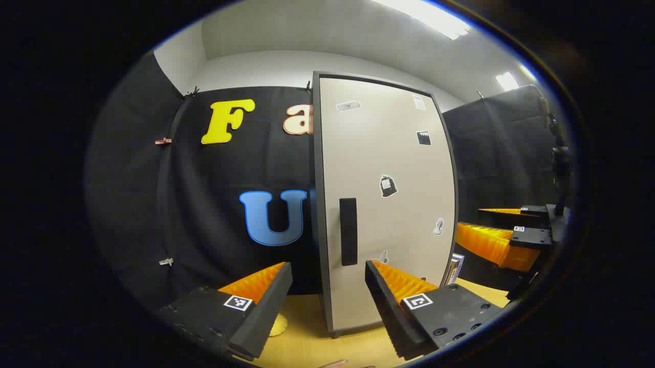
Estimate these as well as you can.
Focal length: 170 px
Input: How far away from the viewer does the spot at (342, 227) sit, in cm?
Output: Approximately 28.3 centimeters.
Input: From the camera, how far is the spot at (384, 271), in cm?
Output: Approximately 11.8 centimeters.
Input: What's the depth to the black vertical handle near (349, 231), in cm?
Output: Approximately 28.6 centimeters.
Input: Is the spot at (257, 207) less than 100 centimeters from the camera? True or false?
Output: True.
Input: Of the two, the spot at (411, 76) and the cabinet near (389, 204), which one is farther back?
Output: The spot at (411, 76).
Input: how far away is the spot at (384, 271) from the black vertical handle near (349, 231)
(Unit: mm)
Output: Approximately 169 millimeters.
